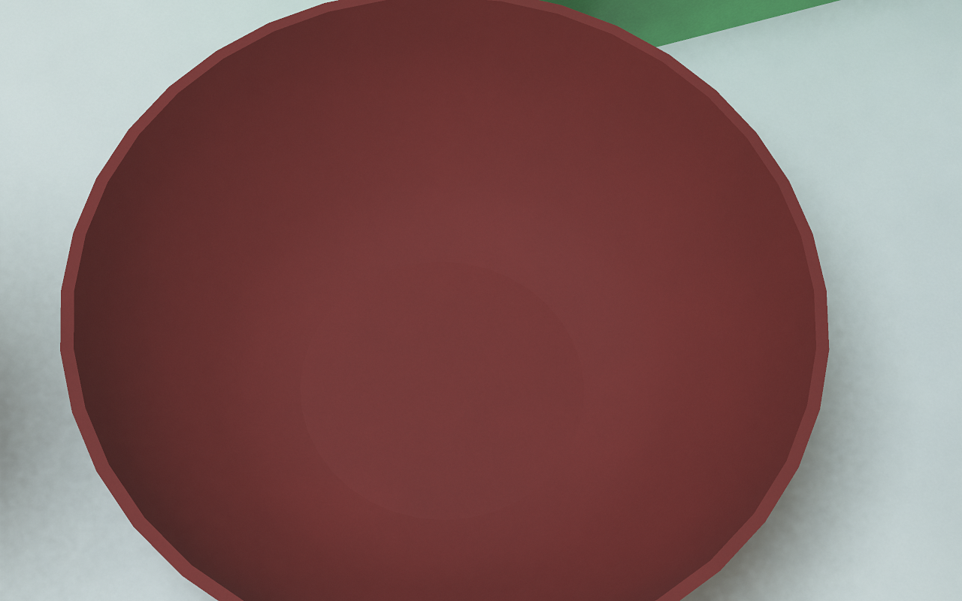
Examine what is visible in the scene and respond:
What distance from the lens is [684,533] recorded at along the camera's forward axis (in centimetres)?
37.1

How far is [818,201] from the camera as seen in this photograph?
454 millimetres

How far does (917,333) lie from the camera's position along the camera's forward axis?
0.436 meters

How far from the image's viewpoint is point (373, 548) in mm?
394

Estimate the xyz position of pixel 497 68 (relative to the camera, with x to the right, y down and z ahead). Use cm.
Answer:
(0.4, -6.1, 42.4)

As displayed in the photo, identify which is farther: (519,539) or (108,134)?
(108,134)

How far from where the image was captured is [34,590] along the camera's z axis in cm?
39.1

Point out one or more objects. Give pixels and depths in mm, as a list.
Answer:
- bowl (443, 313): 428 mm

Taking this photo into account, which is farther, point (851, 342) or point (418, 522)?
point (851, 342)

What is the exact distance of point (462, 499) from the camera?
0.403 meters

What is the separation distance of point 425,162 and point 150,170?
0.078 metres

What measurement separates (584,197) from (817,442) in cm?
8.9

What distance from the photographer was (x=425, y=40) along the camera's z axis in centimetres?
42.0

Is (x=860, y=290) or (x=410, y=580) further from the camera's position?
(x=860, y=290)

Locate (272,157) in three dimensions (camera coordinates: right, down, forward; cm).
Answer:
(-5.5, -3.8, 42.0)

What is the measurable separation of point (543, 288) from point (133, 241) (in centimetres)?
11.0

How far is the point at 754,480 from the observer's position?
365 mm

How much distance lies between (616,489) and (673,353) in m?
0.039
